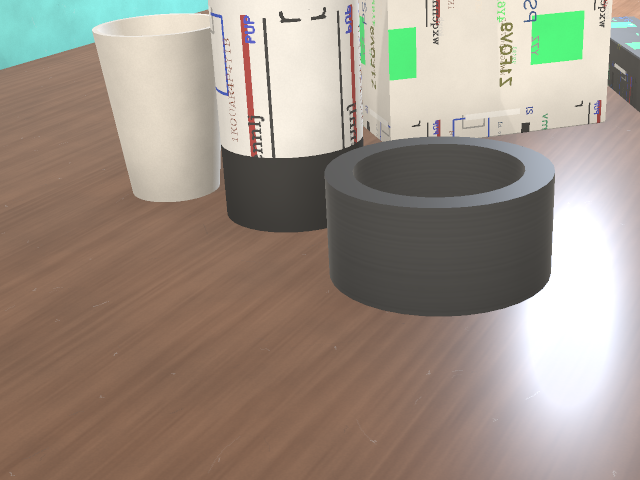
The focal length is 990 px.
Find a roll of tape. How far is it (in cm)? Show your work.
Pixel: (440, 234)
Edges: (327, 226), (552, 226)
Span in pixels = 552 - 327 = 225 px
Physical span: about 9.7 cm
Distance from the camera = focal length * physical span / span in pixels = 990 * 9.7 / 225 = 42.7 cm
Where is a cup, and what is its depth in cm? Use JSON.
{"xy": [163, 102], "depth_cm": 53.0}
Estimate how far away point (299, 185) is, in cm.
49.6
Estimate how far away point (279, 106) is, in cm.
48.1
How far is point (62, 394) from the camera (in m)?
0.365
